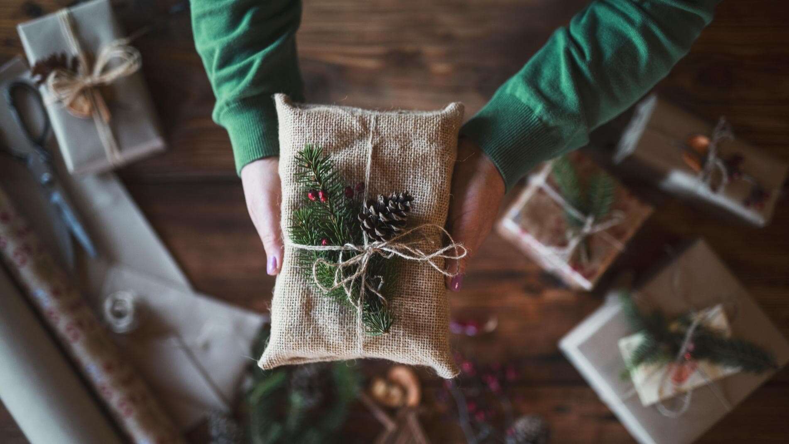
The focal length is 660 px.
The scene depth at the pine sprig seen at column 336, row 231 is 0.571 m.
From the look of it, the twine tied bow on gift seen at column 378, row 249 is 0.564 m from the camera.
The camera sees the burlap pouch seen at column 390, row 170 at a depth of 0.602 m.
